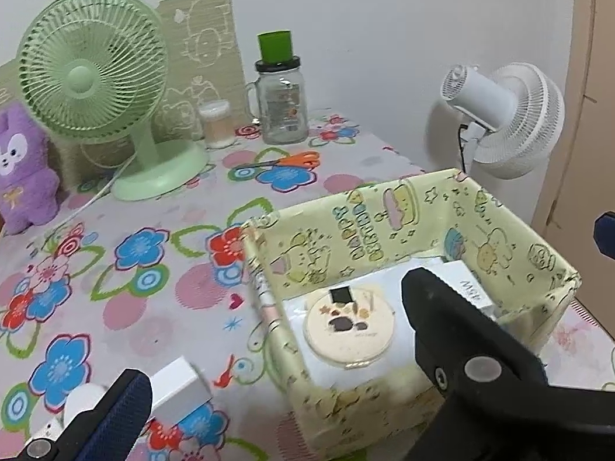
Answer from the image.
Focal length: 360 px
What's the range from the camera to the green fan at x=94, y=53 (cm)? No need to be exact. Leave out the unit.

31

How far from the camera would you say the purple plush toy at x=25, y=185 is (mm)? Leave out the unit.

453

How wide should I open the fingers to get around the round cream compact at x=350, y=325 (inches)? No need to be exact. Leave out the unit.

3

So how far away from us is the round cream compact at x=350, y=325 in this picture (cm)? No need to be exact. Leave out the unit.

28

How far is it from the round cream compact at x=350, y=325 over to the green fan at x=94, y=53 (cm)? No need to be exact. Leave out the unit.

40

